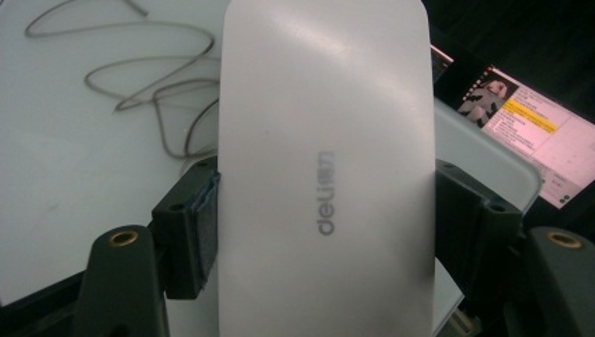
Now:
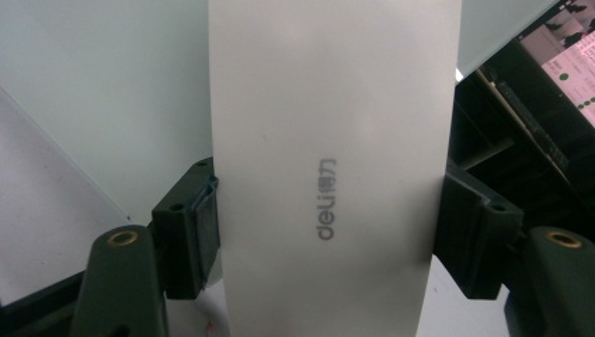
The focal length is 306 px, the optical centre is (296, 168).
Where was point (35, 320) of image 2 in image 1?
on the gripper
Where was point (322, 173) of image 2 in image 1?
moved
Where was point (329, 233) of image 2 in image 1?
moved
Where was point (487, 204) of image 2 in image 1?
on the gripper
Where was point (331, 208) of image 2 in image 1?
moved
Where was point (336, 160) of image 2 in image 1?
moved
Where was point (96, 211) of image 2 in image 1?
out of view
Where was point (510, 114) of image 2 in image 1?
hidden
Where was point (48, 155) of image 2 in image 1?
out of view
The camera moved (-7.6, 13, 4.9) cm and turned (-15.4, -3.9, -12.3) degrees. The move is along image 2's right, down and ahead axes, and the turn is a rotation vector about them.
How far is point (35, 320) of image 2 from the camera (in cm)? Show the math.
In image 1: it moves with the camera, so can't triangulate
Depth ≈ 5.6 cm
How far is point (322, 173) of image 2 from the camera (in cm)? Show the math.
In image 1: it moved, so can't triangulate
Depth ≈ 8.6 cm
